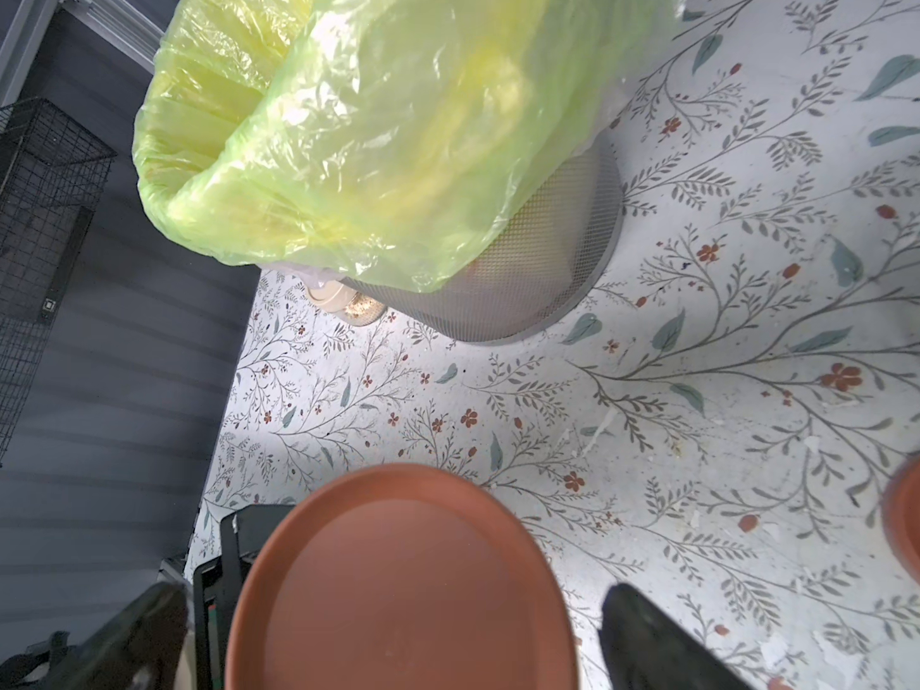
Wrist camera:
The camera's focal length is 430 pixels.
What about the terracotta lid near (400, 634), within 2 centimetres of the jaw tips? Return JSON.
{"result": true}
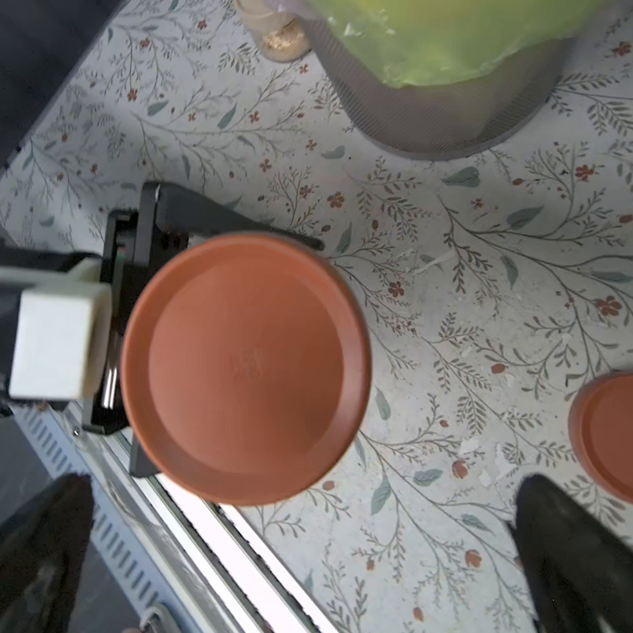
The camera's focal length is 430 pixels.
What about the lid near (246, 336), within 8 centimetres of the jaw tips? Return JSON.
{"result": true}
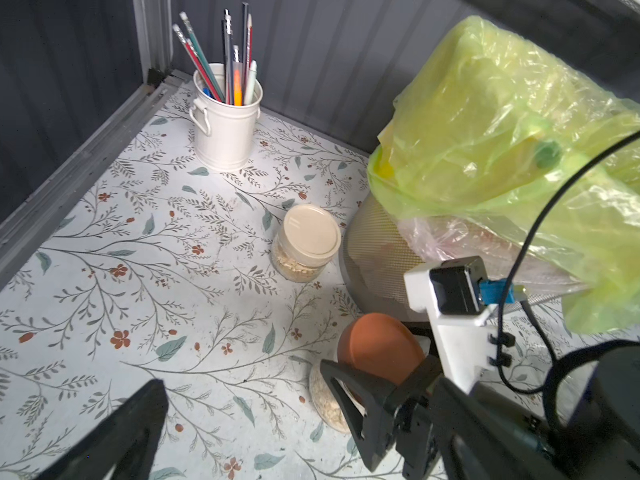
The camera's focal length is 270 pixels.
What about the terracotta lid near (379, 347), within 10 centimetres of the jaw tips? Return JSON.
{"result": false}
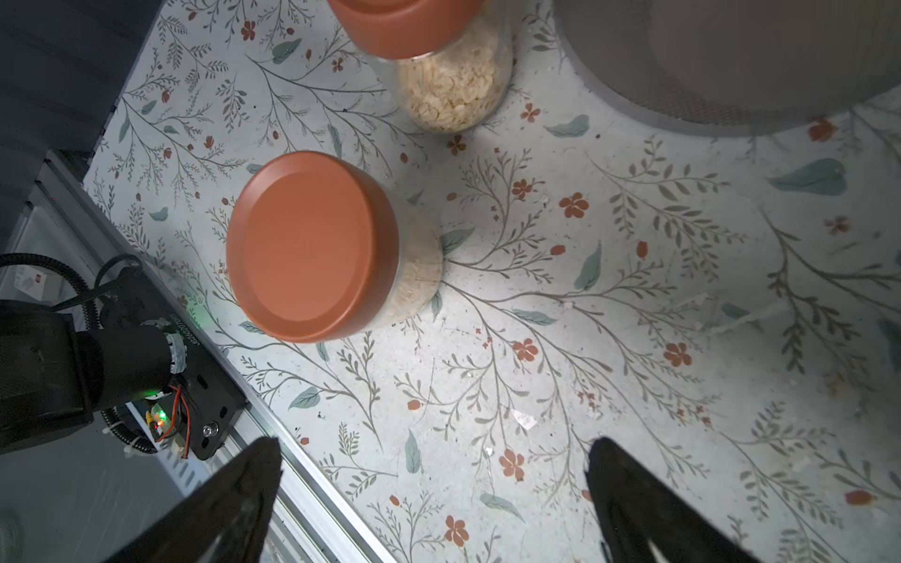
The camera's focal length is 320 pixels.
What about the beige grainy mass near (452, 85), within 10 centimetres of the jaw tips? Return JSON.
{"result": false}
